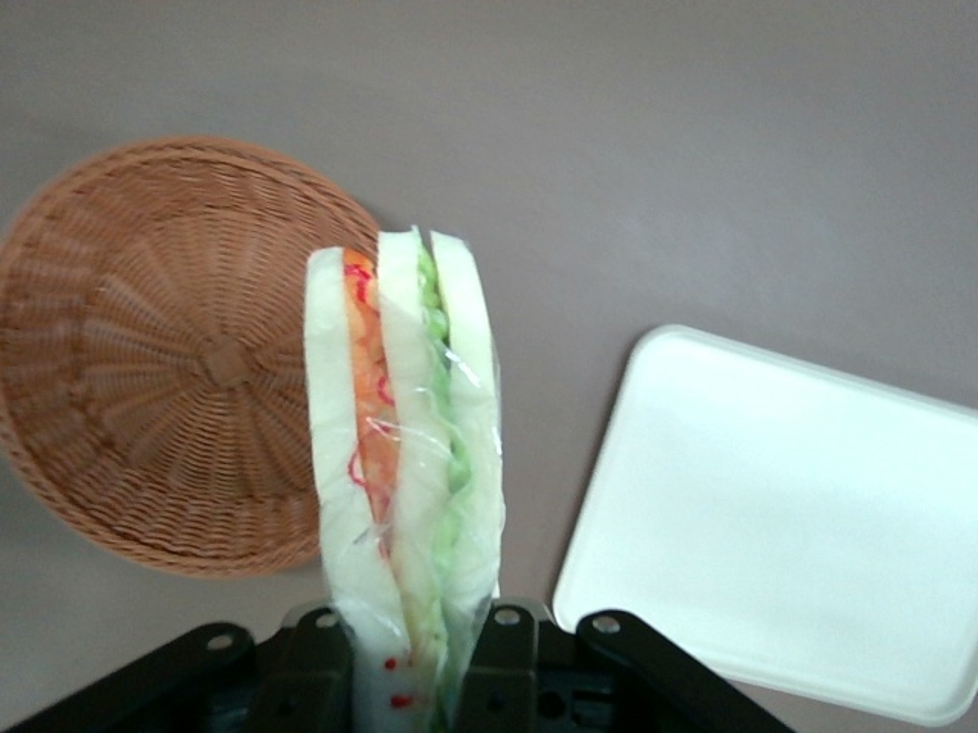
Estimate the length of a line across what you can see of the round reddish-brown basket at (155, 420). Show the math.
Physical size ≈ 28.4 cm
Edge pixels: (128, 558), (209, 138)
Apparent size = √((209 − 128)² + (558 − 138)²) = 428 px
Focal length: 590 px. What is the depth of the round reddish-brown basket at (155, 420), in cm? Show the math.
Distance = focal length × physical size / apparent size = 590 × 28.4 / 428 = 39.1 cm
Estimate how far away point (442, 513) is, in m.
0.117
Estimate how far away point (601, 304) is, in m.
0.448
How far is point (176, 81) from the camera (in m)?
0.408
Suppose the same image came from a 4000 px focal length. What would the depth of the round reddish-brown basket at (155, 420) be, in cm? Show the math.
Distance = focal length × physical size / apparent size = 4000 × 28.4 / 428 = 265.4 cm
